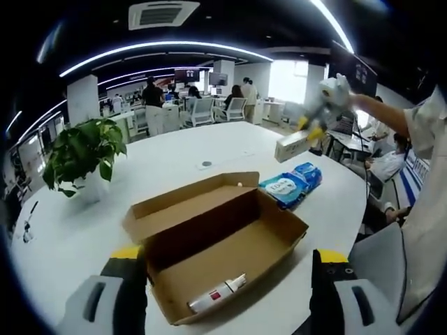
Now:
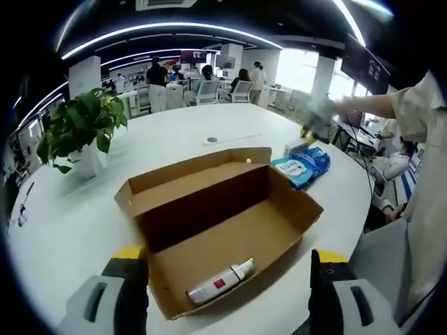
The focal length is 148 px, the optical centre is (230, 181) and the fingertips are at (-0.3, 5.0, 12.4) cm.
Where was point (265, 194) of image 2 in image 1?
[256, 215]
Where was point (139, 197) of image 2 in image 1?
[142, 222]
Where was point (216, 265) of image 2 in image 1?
[213, 280]
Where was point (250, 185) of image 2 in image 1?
[241, 208]
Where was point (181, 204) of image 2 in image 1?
[181, 229]
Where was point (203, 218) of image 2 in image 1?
[201, 239]
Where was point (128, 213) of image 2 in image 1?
[133, 237]
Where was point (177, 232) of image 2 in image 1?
[178, 252]
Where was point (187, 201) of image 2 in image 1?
[186, 225]
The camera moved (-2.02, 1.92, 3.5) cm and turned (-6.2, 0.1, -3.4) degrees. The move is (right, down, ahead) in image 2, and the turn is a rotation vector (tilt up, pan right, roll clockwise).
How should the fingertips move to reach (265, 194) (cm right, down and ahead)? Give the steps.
Match in image 1: (256, 215)
Lens distortion: small
Without the rotation = (256, 215) rotated by (6.2, -0.1, 3.4) degrees = (254, 200)
Parallax in x = 254 − 265 = -11 px
Pixels from centre = 254 − 230 = 24 px
Depth = (focal length × move right − pixels from centre × move ahead) ÷ parallax = (148 × (-2.02) − 24 × 3.5) ÷ (-11) = (-298.96 − 84) ÷ (-11) = -382.96 ÷ (-11) = 34.8 cm
Right of the camera ≈ 8.5 cm
Down from the camera ≈ 3.1 cm
From the fingertips = (right, down, depth) − fingertips = (8.5, 3.1, 34.8) − (-0.3, 5.0, 12.4) = (8.8, -1.9, 22.4) cm
Is that point where the fingertips would close? no
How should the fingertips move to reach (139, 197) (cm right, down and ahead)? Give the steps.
Match in image 1: (142, 222)
Lens distortion: too large to triangulate
Estimated depth ≈ 26.1 cm
Right of the camera ≈ -18.8 cm
Down from the camera ≈ 3.4 cm
From the fingertips = (right, down, depth) − fingertips = (-18.8, 3.4, 26.1) − (-0.3, 5.0, 12.4) = (-18.5, -1.6, 13.7) cm
Is that point where the fingertips would close? no
